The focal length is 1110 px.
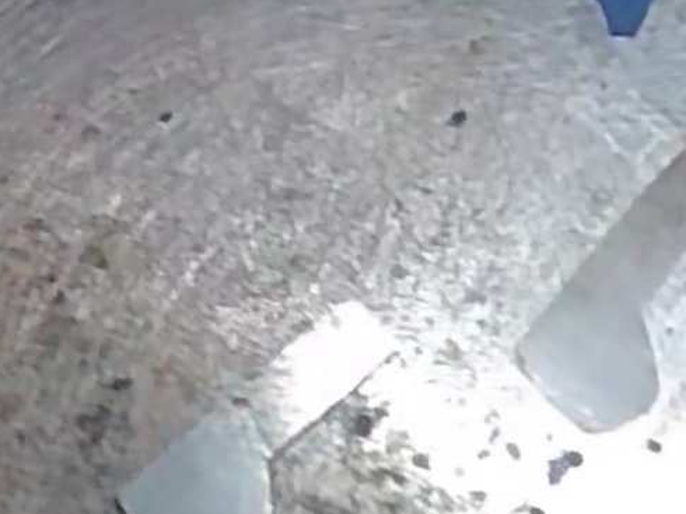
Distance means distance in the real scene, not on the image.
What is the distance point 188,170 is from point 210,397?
123mm

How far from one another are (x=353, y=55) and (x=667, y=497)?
0.28 metres

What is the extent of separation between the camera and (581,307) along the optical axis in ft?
1.75

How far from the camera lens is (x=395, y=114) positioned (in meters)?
0.58

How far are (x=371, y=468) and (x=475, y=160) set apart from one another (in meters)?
0.17

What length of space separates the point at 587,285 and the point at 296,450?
6.37 inches

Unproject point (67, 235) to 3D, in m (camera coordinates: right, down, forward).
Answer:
(-0.136, -0.011, 0.560)

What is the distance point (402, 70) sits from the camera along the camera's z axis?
23.41 inches

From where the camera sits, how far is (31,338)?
542 millimetres

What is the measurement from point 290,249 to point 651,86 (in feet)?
0.69

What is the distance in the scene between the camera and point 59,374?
20.97 inches

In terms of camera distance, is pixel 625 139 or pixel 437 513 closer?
pixel 437 513

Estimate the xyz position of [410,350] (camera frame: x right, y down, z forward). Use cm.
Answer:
(3.2, 4.5, 52.8)

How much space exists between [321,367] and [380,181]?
0.10m

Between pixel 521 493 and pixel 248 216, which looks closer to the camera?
pixel 521 493

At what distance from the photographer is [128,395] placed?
0.52 m

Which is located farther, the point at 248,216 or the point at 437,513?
the point at 248,216

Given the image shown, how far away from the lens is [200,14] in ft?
2.00

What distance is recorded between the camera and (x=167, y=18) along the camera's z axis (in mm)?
612

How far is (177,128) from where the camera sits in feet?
1.91

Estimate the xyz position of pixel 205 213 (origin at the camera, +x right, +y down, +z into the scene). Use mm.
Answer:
(-69, -22, 561)
